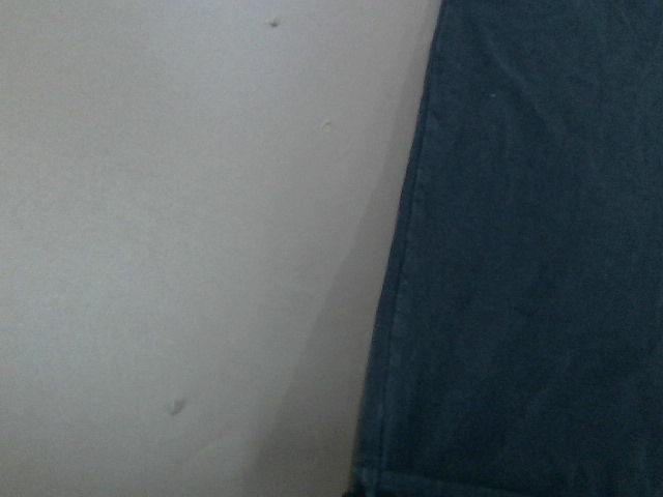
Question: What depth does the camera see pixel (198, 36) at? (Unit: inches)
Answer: roughly 8.9 in

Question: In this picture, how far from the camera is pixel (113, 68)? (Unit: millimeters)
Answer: roughly 210 mm

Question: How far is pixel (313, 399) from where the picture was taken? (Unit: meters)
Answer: roughly 0.188 m

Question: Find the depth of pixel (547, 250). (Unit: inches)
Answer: roughly 9.4 in

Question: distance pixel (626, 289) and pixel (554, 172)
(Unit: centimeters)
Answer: roughly 6.9 cm

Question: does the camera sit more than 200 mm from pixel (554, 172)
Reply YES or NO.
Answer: YES

